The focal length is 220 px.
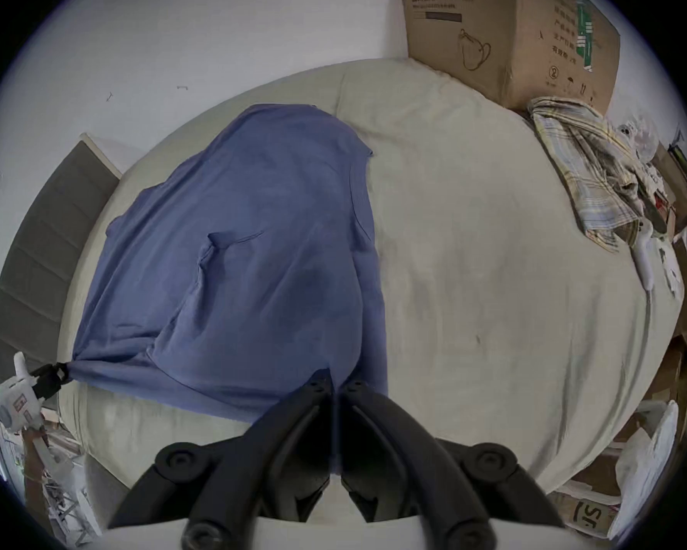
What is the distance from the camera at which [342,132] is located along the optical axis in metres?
0.262

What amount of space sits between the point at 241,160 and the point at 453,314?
0.339 metres

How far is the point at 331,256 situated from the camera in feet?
0.614

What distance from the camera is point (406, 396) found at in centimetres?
13.6

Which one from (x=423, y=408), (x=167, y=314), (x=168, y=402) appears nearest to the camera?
(x=423, y=408)

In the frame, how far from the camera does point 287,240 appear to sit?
0.205 meters

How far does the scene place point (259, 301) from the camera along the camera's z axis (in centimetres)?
18.4

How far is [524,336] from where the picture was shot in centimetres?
13.5

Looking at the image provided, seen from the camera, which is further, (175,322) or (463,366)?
(175,322)

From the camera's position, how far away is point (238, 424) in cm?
14.5

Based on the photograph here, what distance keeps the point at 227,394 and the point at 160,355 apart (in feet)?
0.328

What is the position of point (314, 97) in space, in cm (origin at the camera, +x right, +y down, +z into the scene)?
(-6.2, -40.5, 39.3)

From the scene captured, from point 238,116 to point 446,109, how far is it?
1.190ft

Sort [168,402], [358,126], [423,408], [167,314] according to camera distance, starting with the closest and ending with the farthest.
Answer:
[423,408], [168,402], [167,314], [358,126]

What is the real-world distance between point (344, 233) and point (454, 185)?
0.457 ft

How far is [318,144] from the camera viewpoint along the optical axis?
0.258 metres

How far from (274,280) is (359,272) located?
0.076 meters

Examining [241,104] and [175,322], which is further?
[241,104]

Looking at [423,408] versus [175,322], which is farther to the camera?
[175,322]

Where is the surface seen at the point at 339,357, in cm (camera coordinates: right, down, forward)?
(-0.3, 6.0, 15.1)

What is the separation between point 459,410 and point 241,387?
172 mm

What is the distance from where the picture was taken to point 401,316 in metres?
0.163

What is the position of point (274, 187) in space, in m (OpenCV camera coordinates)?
(-0.084, -0.108, 0.246)
